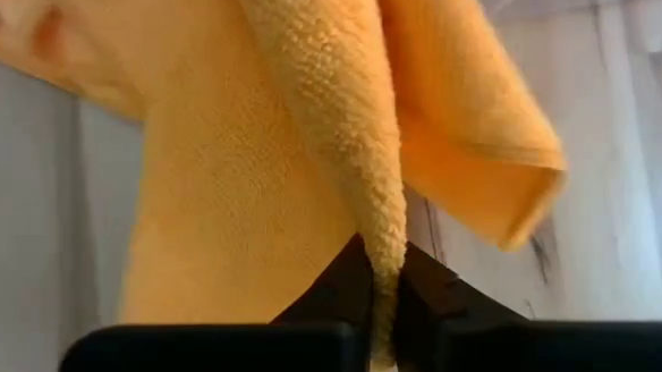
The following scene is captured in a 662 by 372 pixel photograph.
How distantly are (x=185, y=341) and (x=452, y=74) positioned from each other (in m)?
0.075

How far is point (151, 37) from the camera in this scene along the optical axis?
117 mm

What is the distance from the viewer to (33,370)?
133 mm

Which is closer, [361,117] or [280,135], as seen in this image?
[361,117]

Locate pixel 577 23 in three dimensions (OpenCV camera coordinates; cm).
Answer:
(10.5, -6.9, 15.0)

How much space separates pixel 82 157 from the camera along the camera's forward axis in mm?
137

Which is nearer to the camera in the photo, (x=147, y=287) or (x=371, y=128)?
(x=371, y=128)

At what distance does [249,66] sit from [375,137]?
0.160ft

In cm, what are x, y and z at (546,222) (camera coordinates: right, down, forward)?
(8.8, 1.5, 14.6)

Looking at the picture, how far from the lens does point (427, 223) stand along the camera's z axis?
143 millimetres

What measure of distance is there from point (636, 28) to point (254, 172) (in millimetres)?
172

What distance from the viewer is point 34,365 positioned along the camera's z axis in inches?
5.23

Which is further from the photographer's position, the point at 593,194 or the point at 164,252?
the point at 593,194

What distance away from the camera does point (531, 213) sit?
93 mm

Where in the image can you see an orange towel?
[315,150]

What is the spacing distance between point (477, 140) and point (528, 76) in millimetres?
87

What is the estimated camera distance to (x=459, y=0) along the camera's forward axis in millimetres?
81

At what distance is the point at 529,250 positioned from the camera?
144mm
